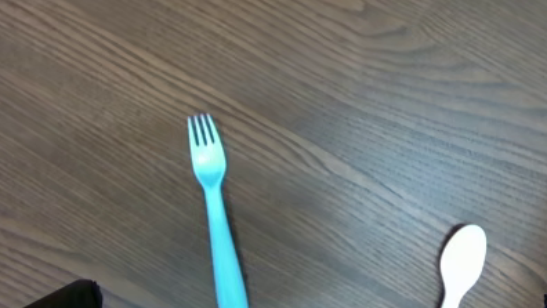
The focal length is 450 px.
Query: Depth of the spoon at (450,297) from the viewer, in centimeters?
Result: I'd estimate 33.4 cm.
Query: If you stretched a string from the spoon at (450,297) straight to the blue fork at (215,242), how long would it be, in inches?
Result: roughly 7.3 in
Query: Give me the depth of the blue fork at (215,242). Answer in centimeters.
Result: Somewhere near 34.6 cm.
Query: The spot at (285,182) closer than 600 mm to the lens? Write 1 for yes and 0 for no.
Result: 1
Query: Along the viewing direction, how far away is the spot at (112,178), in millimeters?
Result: The depth is 365 mm.
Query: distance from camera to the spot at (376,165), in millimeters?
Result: Roughly 351 mm.
